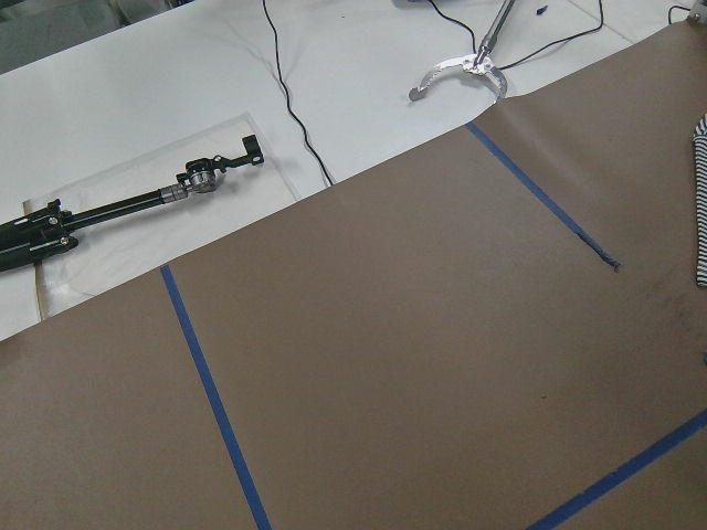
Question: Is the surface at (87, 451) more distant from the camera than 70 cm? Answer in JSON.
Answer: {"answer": false}

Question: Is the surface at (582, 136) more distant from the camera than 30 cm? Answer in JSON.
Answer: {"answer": true}

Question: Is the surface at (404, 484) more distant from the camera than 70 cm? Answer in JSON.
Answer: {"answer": false}

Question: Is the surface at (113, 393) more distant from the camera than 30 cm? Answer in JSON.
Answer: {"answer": true}

